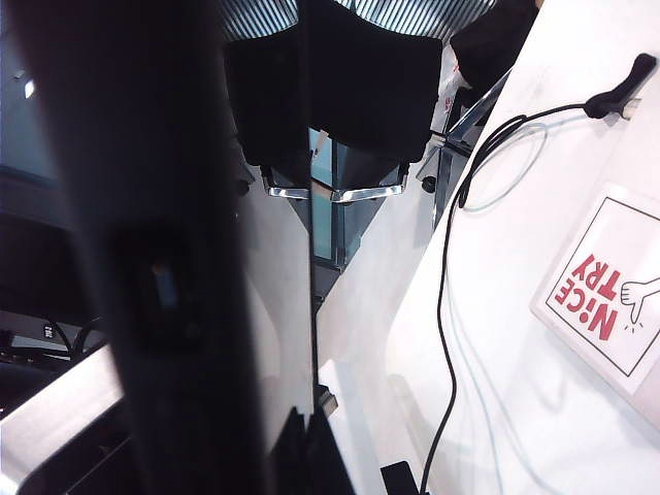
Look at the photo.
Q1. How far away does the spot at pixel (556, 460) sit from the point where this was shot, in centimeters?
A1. 28.8 centimeters

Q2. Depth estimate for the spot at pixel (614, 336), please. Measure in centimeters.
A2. 25.4 centimeters

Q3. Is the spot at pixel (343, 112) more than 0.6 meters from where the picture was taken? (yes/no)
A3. yes

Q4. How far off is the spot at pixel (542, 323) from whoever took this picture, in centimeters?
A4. 30.7 centimeters

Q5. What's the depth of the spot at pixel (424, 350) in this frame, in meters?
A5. 0.475 meters

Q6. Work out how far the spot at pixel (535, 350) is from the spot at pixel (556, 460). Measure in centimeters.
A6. 7.2 centimeters

